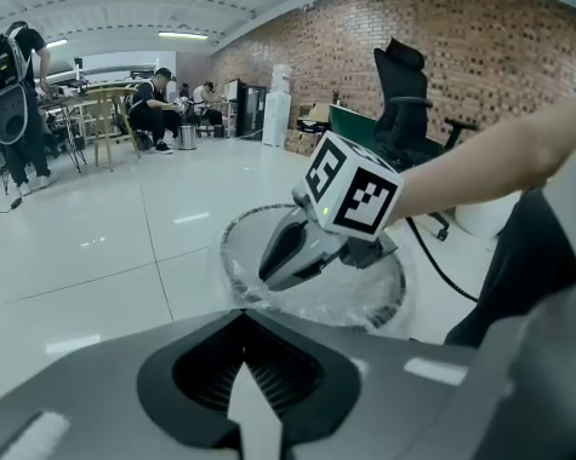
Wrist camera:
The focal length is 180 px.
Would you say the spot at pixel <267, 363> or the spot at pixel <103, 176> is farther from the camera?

the spot at pixel <103, 176>

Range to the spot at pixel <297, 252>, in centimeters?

22.4 cm

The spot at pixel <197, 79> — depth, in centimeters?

390.5 cm

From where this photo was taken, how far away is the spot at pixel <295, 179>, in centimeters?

139.9 cm

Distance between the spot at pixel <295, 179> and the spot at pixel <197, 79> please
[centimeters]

535.7 cm

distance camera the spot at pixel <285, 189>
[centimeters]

117.2 cm

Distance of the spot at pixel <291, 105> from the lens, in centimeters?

277.7 cm

